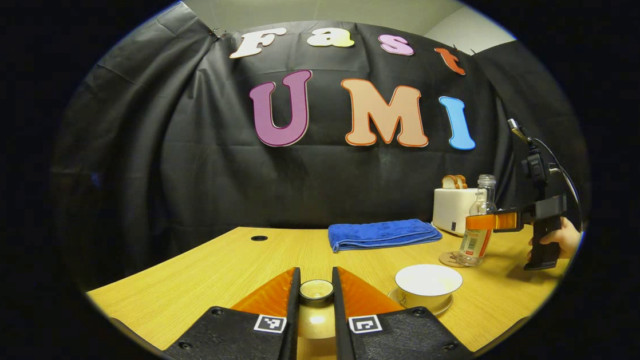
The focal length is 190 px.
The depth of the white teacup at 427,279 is 15.4 cm.
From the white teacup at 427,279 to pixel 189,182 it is 71.1 cm.
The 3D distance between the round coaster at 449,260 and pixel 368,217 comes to 37.8 cm.
